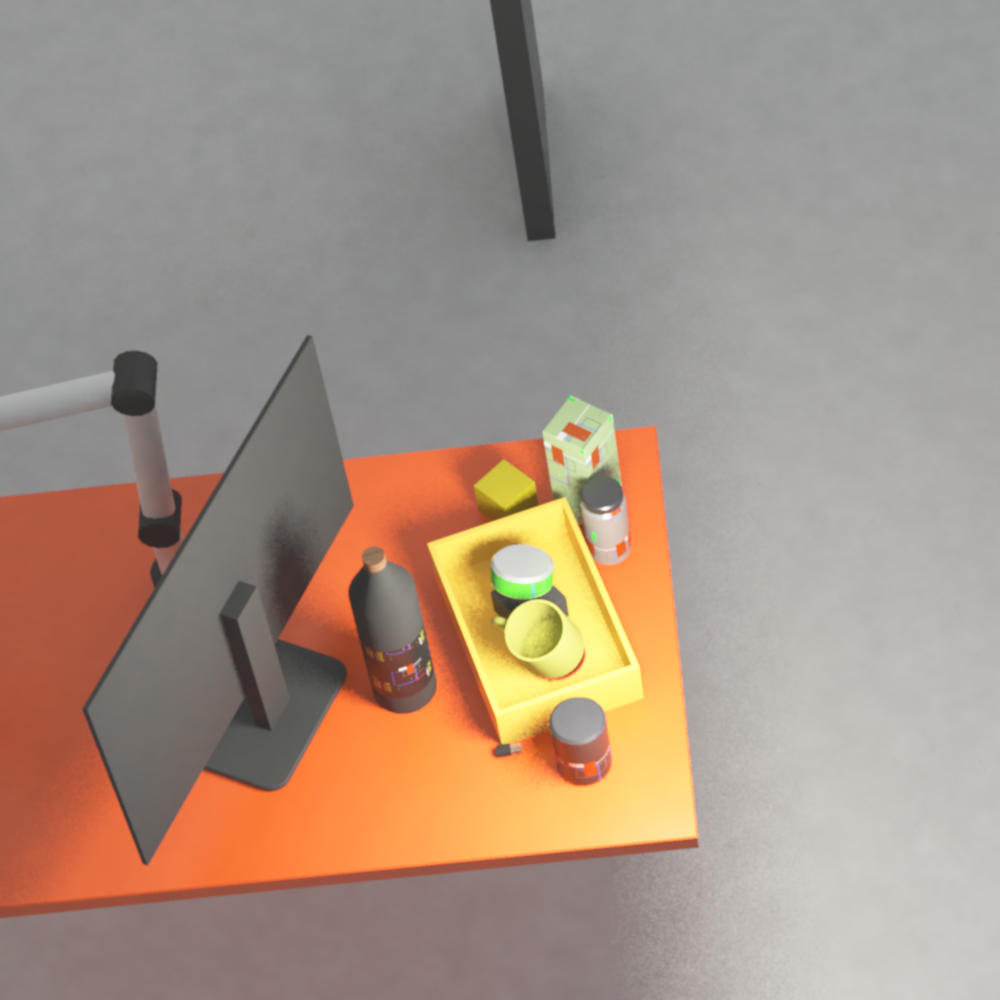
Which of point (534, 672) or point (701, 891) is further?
point (701, 891)

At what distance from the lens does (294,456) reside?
14.404 feet

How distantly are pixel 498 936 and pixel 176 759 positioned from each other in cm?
94.1

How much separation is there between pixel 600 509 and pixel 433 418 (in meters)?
1.203

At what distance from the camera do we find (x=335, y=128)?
6.104 meters

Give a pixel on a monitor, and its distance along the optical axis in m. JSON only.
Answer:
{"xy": [229, 624], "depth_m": 4.323}

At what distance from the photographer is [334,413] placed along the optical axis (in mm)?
5720

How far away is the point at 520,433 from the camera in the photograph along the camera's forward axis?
5652 millimetres

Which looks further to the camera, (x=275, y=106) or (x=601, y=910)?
(x=275, y=106)

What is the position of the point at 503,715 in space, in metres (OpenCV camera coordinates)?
(0.005, 0.283, 4.422)

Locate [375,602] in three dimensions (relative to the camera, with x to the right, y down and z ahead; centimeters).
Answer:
(-16.0, 13.2, 432.8)

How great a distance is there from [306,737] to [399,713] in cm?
12.9

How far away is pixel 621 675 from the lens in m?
4.439

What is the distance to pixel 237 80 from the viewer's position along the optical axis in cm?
620.1

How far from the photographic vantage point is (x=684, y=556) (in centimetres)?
546.9

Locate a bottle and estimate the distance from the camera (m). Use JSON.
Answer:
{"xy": [392, 634], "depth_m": 4.370}

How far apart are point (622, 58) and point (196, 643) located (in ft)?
7.181

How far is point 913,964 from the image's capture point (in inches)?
196.63

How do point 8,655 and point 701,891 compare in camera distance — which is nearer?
point 8,655
